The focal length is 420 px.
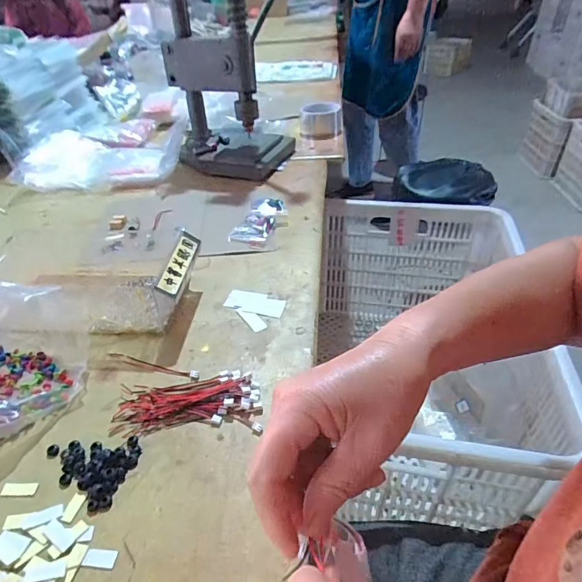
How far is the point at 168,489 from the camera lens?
1.040ft

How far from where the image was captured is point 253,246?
1.991ft

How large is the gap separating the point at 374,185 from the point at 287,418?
2.46 meters

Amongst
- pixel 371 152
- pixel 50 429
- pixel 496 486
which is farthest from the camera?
pixel 371 152

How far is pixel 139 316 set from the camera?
0.46 meters

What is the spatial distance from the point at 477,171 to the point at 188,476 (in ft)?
4.66

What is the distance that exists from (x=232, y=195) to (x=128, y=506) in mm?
565

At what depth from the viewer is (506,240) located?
907mm

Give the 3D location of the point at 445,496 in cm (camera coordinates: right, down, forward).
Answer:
(19.5, 25.9, 51.3)

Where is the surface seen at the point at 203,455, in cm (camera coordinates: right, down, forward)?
(-7.4, 14.0, 34.0)

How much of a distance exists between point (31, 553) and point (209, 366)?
0.21m

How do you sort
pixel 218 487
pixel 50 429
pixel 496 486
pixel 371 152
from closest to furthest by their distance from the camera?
pixel 218 487 < pixel 50 429 < pixel 496 486 < pixel 371 152

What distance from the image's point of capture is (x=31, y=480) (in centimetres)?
32.3

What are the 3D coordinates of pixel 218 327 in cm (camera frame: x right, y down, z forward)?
(-8.3, 4.3, 47.0)

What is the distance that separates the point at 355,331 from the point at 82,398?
78.5 centimetres

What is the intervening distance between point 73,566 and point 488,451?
0.40m

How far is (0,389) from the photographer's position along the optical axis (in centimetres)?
40.1

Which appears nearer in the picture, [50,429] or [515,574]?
[515,574]

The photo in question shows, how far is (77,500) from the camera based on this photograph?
308 mm

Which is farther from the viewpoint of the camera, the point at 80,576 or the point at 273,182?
the point at 273,182

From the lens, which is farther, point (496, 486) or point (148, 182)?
point (148, 182)

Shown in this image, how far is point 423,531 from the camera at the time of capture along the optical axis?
454mm

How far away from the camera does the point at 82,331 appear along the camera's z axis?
46.1 centimetres
